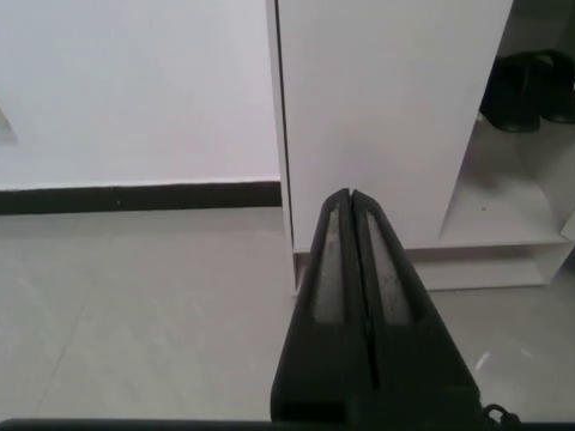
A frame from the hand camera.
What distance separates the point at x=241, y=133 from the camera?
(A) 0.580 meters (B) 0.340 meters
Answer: (A)
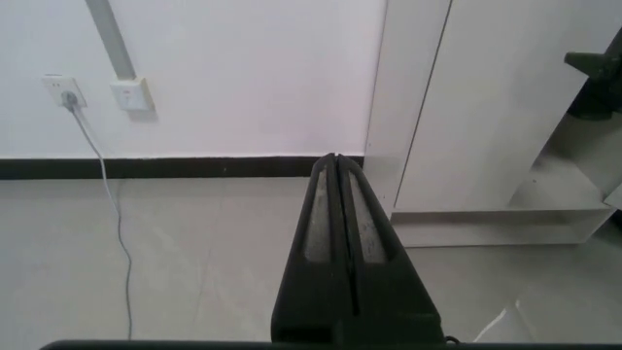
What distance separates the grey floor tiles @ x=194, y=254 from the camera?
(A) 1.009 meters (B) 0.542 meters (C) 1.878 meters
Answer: (B)
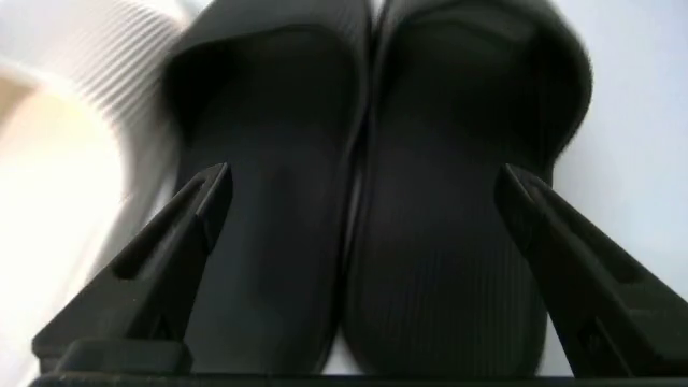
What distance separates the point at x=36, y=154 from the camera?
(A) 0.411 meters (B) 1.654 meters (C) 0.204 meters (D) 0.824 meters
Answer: (C)
